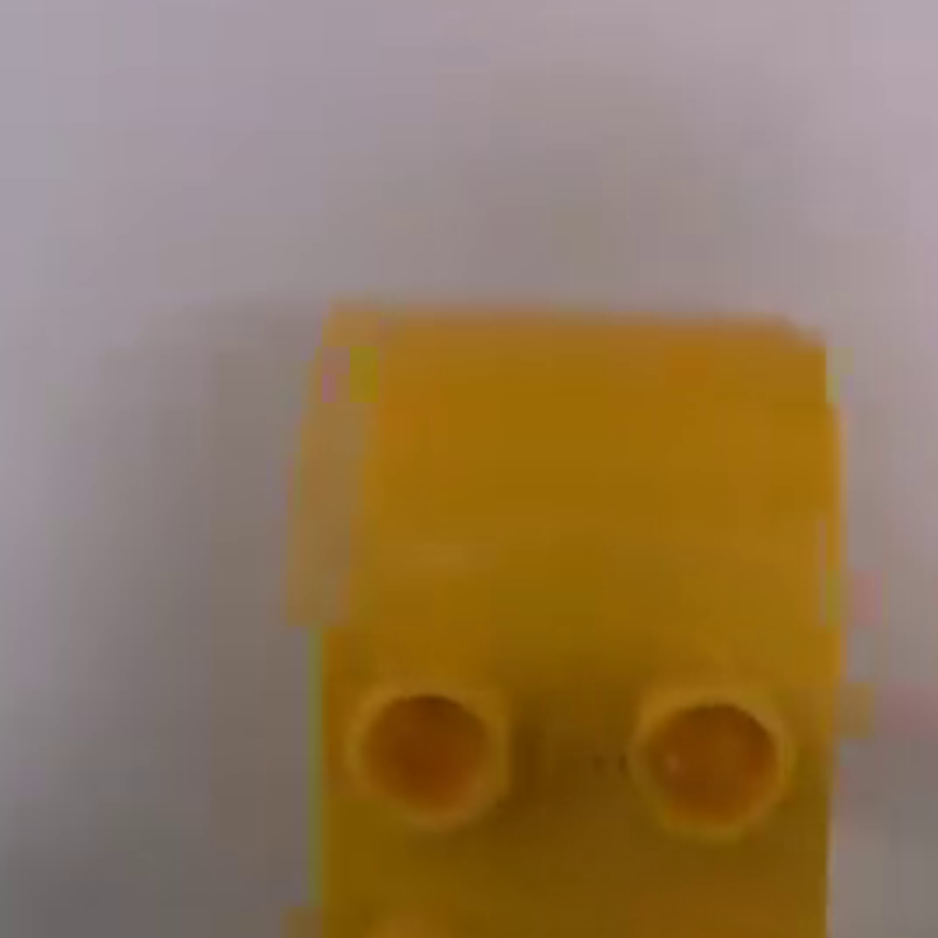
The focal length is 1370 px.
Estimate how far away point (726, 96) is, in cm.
9.6
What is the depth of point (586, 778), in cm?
8.1
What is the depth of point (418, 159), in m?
0.097
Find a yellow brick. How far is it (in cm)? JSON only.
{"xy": [579, 505], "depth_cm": 8.1}
